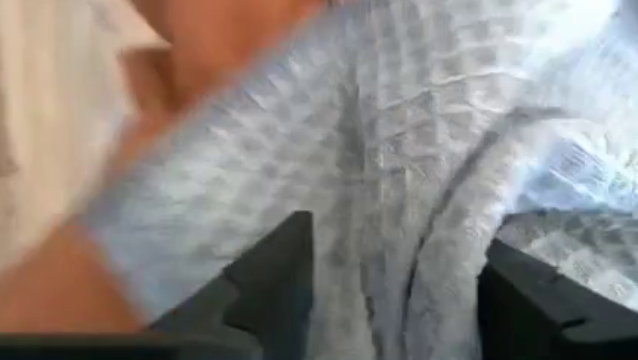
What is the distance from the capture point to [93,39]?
32.5 cm

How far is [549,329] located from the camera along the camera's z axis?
6.1 centimetres

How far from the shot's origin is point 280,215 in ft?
0.363

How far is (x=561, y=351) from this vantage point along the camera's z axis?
59 mm

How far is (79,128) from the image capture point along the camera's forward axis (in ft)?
1.012

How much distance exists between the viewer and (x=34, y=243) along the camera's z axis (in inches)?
11.29

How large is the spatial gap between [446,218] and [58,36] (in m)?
0.328

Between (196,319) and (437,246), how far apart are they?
4.4cm

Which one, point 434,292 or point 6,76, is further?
point 6,76

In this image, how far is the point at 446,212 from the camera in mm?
87

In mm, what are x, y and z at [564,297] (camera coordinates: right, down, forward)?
(35, 16, 68)

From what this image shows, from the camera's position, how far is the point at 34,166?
0.299 m

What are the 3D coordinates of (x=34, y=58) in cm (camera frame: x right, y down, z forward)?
(-18.9, -8.1, 31.7)

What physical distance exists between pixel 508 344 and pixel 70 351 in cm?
6.0

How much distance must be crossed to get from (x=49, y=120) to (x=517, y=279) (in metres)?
0.315

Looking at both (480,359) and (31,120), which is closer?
(480,359)

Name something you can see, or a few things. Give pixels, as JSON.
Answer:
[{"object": "white waffle-weave towel", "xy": [501, 135]}]
